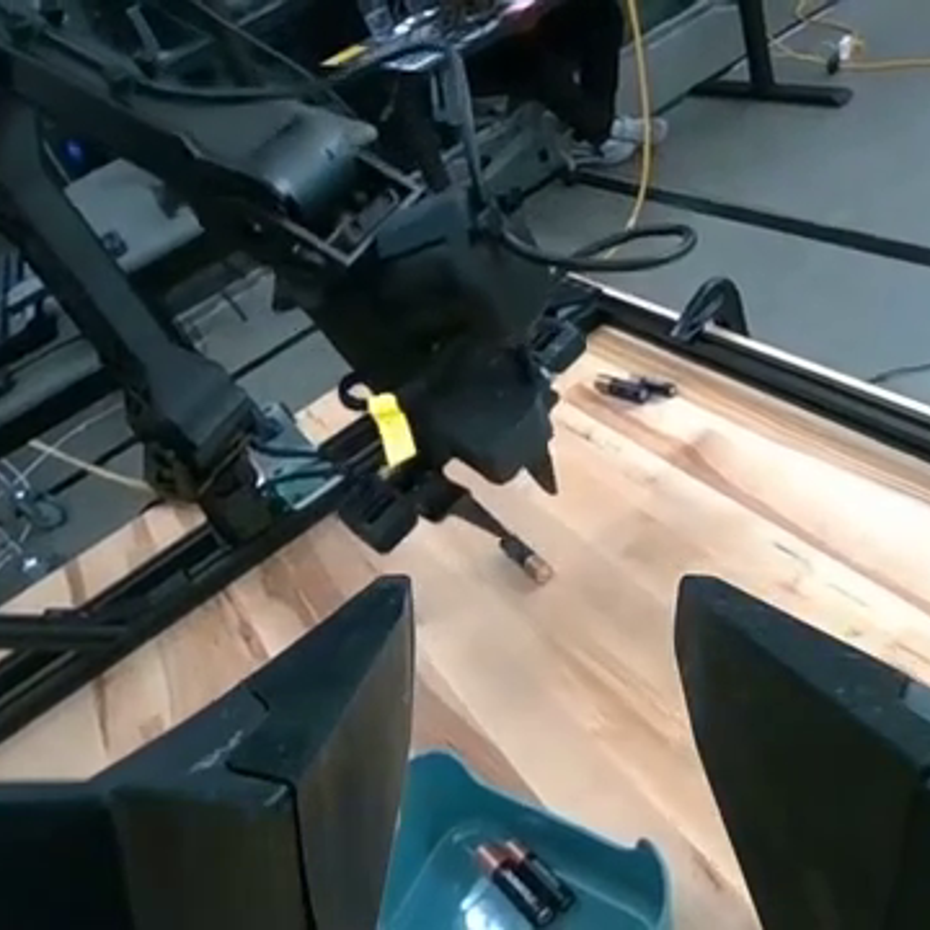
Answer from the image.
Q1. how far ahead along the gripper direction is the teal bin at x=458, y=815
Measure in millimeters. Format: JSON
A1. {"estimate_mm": 259}

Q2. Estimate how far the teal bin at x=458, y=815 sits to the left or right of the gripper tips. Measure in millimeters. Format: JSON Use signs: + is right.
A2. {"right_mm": -23}

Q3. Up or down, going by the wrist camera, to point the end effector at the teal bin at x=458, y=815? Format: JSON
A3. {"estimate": "down"}

